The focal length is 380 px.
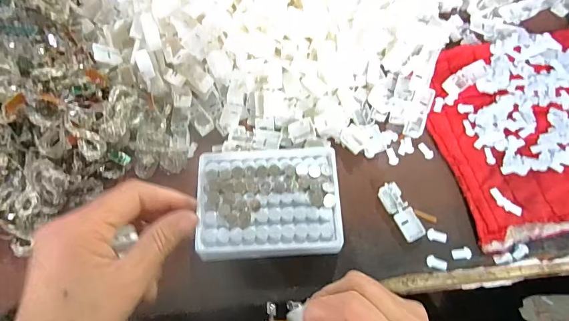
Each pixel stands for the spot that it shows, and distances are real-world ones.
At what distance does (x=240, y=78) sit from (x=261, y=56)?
0.103 ft

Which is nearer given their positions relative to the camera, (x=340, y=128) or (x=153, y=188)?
(x=153, y=188)

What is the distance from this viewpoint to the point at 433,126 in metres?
0.399

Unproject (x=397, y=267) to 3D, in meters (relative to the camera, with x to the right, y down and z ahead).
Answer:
(0.104, 0.098, 0.352)

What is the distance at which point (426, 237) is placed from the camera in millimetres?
361

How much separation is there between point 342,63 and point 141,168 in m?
0.233

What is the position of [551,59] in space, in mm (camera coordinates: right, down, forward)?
(295, -111, 423)

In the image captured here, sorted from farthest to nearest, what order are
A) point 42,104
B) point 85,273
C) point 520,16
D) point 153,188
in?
point 520,16 > point 42,104 > point 153,188 > point 85,273

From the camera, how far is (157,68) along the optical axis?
410mm

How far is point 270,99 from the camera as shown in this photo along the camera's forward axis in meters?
0.397

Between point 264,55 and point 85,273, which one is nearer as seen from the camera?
point 85,273

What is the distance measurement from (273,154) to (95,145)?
0.167 meters

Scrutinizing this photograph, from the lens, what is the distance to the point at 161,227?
238 mm

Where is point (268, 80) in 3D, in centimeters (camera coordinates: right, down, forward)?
(-1.7, -8.2, 39.7)

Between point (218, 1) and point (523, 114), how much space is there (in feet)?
1.102

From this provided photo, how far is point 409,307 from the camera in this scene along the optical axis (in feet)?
0.802

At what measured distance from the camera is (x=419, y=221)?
0.362 m

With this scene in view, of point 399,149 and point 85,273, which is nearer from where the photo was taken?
point 85,273

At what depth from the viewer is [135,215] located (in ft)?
0.773

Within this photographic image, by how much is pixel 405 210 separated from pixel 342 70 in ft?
0.514

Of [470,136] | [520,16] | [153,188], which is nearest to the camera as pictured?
[153,188]

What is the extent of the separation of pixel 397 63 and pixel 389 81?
2.2 cm

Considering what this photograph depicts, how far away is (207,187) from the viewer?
359 millimetres
